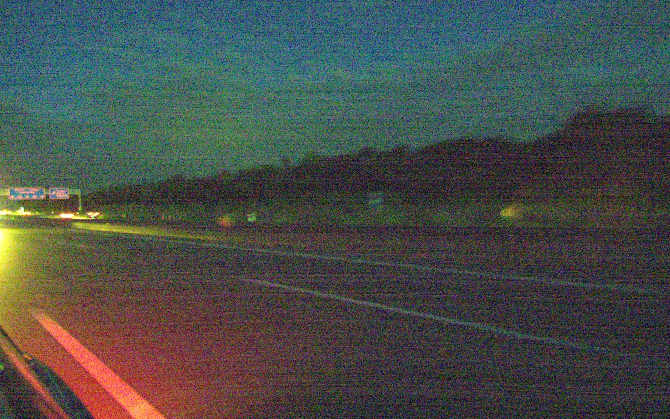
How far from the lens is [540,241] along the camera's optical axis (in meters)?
8.53

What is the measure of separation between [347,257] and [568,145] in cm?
2904

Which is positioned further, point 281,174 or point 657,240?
point 281,174

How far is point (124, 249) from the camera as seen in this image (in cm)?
1451

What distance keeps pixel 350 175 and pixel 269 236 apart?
101 ft

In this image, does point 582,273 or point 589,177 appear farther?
point 589,177

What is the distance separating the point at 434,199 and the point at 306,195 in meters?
19.8

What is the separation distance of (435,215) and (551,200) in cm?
907

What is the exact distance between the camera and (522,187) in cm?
3010

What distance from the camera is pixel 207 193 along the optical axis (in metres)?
65.9

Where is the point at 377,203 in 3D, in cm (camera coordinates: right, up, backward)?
(468, 44, -3411)

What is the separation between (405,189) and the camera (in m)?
38.2

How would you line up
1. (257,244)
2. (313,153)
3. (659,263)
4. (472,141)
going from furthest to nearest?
(313,153)
(472,141)
(257,244)
(659,263)

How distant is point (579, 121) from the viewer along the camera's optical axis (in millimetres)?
29366

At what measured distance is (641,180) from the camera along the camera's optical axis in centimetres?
2499

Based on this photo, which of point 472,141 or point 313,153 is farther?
point 313,153

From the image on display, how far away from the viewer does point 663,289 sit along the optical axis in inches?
232

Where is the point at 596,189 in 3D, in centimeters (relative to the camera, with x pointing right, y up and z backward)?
(2034, 142, -2657)

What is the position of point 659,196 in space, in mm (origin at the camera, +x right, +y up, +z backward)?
(22290, 799, -23516)

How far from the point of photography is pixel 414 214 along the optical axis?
109ft

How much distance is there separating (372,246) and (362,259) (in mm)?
1716

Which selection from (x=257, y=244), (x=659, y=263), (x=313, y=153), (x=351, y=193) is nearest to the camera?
(x=659, y=263)

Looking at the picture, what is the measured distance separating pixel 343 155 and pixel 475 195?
29791mm
